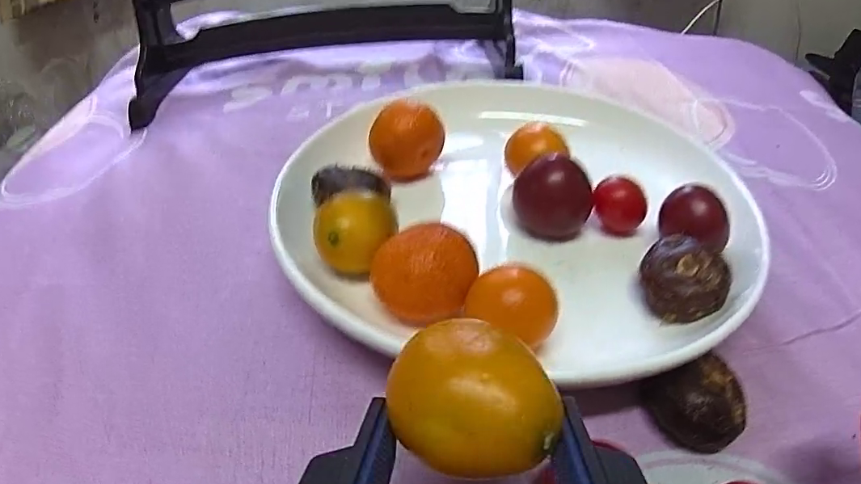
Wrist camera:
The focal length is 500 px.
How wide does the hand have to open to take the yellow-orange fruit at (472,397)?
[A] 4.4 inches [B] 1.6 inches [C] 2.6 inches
[B] 1.6 inches
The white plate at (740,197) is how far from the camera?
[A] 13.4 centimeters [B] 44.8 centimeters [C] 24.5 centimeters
[C] 24.5 centimeters
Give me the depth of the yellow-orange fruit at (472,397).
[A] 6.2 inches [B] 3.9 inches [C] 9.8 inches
[B] 3.9 inches
